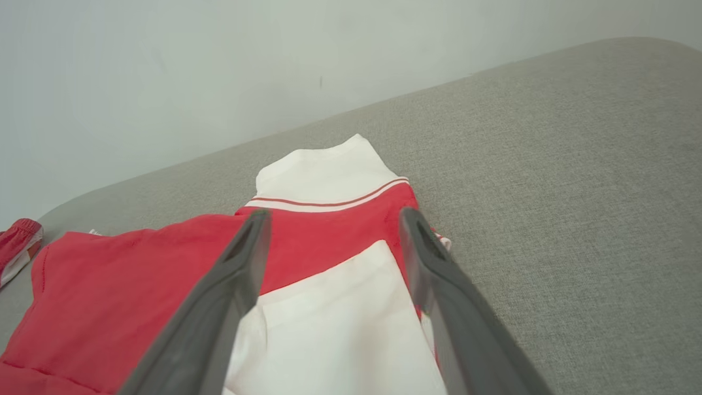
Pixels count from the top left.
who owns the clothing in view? Can't tell who owns it from the photo.
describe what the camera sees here A red and white garment lies on a grey fabric-like surface in front of a pale wall, with two dark gripper fingers in the foreground and another bit of red and white cloth at the left edge.
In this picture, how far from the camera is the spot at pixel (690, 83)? around 26.2cm
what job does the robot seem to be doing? It looks like it's handling clothing, maybe about to grasp or fold it.
